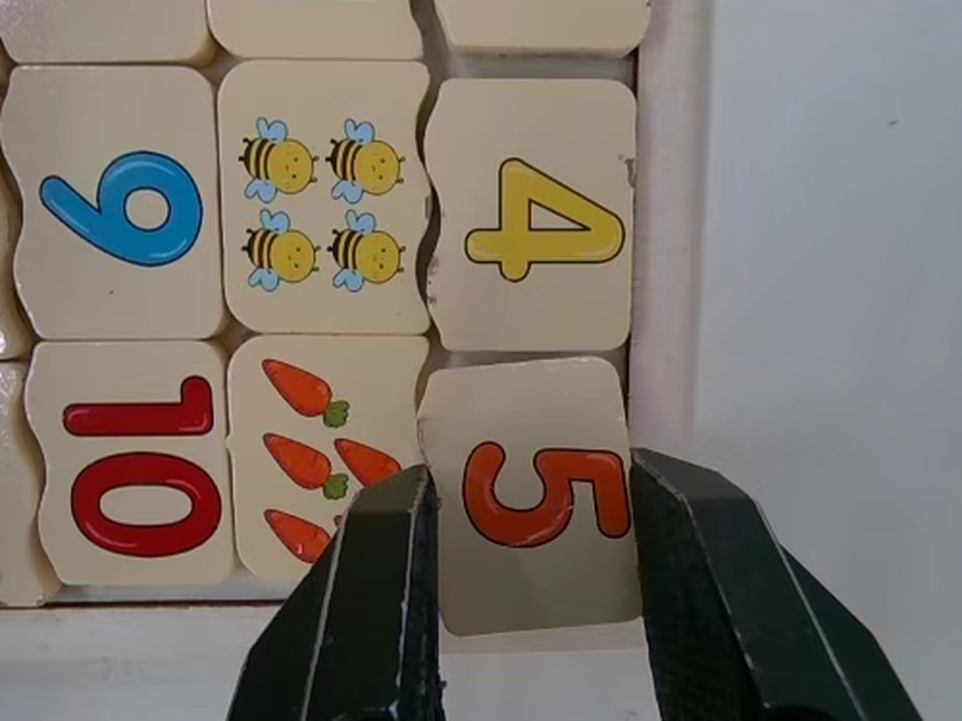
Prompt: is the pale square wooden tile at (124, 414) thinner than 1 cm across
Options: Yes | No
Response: No

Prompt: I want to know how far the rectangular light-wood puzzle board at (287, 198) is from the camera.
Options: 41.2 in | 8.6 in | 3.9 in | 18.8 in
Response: 3.9 in

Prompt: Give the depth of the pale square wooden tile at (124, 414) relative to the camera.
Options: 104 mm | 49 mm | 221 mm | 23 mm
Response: 104 mm

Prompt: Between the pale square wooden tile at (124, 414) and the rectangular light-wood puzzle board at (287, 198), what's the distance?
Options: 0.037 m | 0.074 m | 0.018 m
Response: 0.037 m

